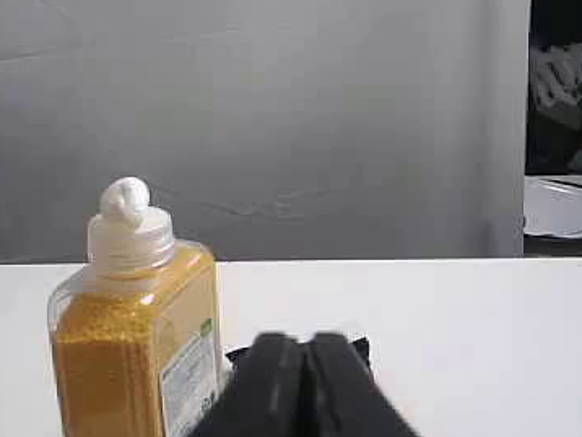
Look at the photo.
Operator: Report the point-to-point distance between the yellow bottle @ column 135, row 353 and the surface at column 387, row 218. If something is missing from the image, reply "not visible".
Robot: It's about 69.2 cm.
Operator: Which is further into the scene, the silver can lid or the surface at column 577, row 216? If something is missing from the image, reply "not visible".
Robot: not visible
